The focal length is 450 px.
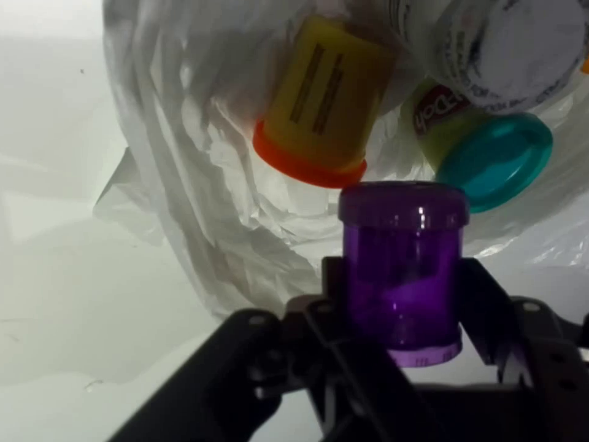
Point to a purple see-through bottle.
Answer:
[404,209]

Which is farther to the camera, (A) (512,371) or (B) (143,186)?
(B) (143,186)

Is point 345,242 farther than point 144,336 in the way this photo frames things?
No

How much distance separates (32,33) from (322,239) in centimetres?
16.4

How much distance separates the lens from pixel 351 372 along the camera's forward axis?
9.0cm

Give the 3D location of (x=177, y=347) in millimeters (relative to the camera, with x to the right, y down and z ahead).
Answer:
(-82, 89, 323)

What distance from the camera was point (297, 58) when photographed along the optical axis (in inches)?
6.87

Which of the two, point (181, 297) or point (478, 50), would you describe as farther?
point (181, 297)

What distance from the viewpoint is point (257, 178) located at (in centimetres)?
22.0

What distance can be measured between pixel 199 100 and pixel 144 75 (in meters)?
0.028

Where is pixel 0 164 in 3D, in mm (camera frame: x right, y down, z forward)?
(-126, -25, 202)

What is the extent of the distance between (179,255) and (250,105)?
0.068 meters

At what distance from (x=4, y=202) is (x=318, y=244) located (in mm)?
156

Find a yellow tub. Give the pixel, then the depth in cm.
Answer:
(327, 93), 16.8 cm

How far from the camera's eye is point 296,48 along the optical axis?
17.6 cm

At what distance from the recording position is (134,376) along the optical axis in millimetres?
335

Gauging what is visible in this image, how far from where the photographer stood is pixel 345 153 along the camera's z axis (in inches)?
7.01

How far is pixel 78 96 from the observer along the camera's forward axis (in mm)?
190

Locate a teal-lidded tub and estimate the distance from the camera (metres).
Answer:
[499, 156], 0.183 metres

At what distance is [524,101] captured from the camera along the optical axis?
0.429 ft
